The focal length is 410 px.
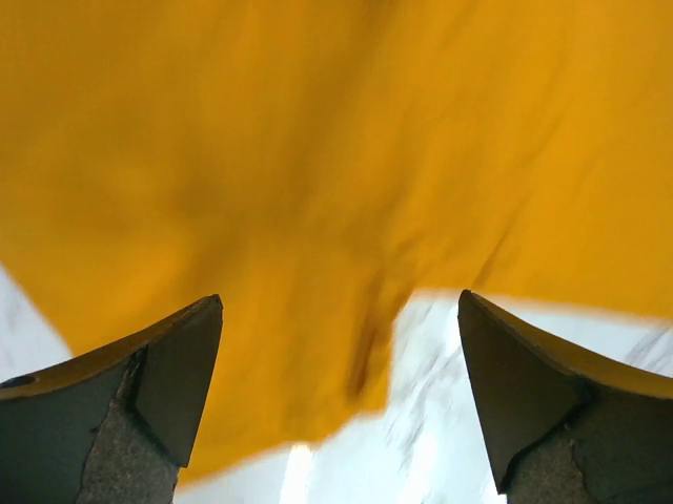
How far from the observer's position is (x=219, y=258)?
189mm

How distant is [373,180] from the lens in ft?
0.659

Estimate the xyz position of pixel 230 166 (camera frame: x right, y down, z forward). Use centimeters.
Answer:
(-4.8, -3.7, 17.7)

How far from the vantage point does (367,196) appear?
0.657ft

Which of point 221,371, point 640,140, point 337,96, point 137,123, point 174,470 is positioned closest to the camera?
point 174,470

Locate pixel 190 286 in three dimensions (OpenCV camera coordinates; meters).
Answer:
(-0.071, 0.015, 0.192)

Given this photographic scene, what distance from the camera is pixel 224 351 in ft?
0.680

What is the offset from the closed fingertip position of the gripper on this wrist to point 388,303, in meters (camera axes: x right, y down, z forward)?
(0.026, 0.009, 0.073)

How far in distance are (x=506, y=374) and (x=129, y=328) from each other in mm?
163

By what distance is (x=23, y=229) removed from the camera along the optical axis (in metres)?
0.166

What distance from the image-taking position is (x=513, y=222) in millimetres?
230

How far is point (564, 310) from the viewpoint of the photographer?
25.9cm

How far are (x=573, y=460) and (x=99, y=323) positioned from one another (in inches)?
7.48

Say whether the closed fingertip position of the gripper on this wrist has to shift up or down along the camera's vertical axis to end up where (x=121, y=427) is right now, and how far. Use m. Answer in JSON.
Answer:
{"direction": "down", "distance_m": 0.017}

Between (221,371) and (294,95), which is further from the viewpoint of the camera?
(221,371)

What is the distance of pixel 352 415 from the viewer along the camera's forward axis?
0.784 feet

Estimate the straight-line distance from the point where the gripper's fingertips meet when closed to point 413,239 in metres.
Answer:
0.078

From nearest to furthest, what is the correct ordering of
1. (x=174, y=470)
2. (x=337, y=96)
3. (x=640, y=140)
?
(x=174, y=470) → (x=337, y=96) → (x=640, y=140)

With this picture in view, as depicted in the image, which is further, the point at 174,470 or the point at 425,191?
the point at 425,191

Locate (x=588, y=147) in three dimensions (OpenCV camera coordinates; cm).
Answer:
(13.8, -6.0, 23.0)

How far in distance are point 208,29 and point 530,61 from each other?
0.511 ft

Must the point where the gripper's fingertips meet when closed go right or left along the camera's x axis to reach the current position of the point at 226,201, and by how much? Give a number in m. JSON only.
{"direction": "left", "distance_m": 0.049}

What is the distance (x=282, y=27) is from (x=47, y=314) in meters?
0.165

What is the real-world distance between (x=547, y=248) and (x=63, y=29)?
0.836 feet

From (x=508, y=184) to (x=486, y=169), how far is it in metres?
0.017

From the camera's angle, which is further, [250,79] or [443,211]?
[443,211]

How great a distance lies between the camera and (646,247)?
0.261 meters
